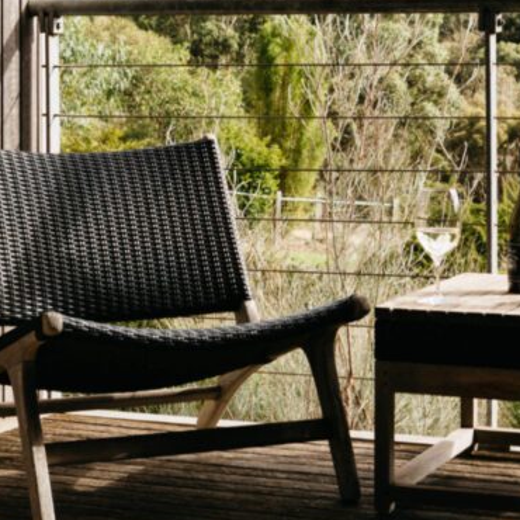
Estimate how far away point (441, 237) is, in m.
2.641
